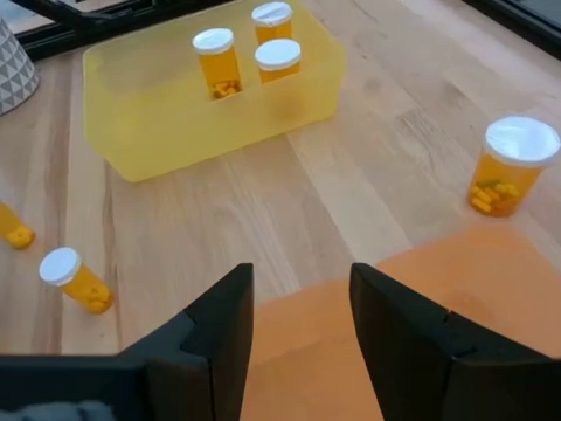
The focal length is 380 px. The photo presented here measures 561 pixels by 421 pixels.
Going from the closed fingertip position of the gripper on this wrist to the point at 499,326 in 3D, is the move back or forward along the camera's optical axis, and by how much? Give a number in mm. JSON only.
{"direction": "forward", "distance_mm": 142}

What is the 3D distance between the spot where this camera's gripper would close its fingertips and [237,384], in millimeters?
38

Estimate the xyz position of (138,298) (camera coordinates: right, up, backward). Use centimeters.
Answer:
(-11.3, -7.0, -29.5)

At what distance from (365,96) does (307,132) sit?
81 millimetres

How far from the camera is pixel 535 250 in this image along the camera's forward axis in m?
0.281

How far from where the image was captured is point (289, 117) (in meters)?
0.377

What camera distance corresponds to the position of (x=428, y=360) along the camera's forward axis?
6.5cm

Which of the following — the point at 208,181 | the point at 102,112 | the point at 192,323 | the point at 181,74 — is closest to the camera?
the point at 192,323

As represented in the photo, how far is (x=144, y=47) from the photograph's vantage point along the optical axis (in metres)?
0.443

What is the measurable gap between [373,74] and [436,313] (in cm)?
40.8

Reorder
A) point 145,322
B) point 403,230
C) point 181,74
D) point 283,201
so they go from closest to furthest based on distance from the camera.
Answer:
point 145,322 < point 403,230 < point 283,201 < point 181,74

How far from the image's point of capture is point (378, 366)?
0.087 meters

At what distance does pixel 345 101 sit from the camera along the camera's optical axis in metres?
0.412

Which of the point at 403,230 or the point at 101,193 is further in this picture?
the point at 101,193

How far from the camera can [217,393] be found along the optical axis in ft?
0.207

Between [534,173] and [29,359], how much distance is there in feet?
0.988

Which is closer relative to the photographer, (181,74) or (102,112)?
(102,112)

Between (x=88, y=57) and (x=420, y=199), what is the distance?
0.383 m

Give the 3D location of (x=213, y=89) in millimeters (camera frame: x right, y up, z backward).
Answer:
(-78, 140, -435)

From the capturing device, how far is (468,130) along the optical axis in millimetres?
363

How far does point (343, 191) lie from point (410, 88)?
16.1cm

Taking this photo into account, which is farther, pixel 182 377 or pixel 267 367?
pixel 267 367

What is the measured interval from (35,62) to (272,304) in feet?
1.853

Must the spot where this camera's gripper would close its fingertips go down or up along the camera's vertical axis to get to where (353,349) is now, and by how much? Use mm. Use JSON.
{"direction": "down", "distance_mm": 73}

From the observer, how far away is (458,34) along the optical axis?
0.463 m

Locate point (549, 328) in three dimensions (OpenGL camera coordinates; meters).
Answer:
(0.172, -0.075, -0.247)

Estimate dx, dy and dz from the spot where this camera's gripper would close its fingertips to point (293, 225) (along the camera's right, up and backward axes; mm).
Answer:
(5, 7, -212)
